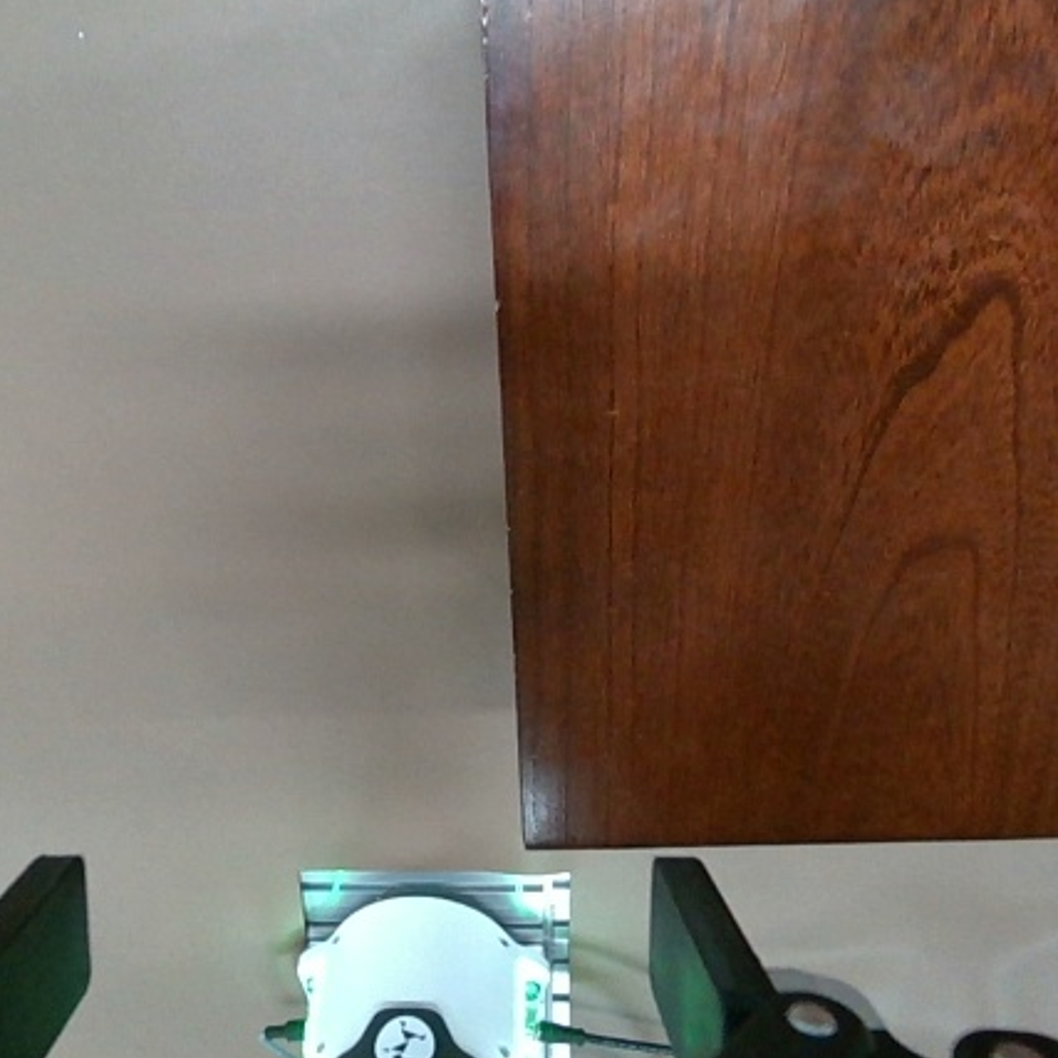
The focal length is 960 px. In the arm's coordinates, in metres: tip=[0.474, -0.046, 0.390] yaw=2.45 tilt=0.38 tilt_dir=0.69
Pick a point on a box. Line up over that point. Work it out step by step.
Box: at (846, 382)
Spot straight below the gripper: (461, 311)
Error right in the image ≈ 0.133 m
Error up in the image ≈ 0.028 m (measured in the arm's xy plane; from this camera angle, the point appears below the landing spot)
Image right, in the arm's axes = (cos(yaw), sin(yaw)) = (cos(2.45), sin(2.45)) = (-0.770, 0.638)
Image up, in the arm's axes = (-sin(yaw), cos(yaw)) = (-0.638, -0.770)
Move = error right × image right + error up × image up = 0.133 × (-0.770, 0.638) + 0.028 × (-0.638, -0.770) = (-0.120, 0.063) m
Goal = tip + move = (0.474, -0.046) + (-0.120, 0.063) = (0.354, 0.017) m
Distance to move = √((-0.120)² + 0.063²) = 0.136 m
Lined up before the move (within 0.02 m)? 0.136 ≥ 0.02, so no
